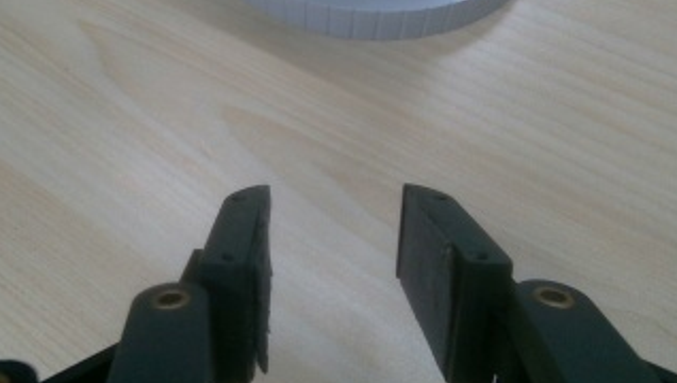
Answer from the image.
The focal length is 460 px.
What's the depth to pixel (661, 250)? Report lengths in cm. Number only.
16.8

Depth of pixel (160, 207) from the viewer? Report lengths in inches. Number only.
6.3

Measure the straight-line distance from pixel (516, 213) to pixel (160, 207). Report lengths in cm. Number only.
12.7

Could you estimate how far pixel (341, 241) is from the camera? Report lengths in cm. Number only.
16.0

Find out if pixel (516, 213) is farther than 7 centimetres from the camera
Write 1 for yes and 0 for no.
1

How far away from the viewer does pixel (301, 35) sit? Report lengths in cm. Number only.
20.3

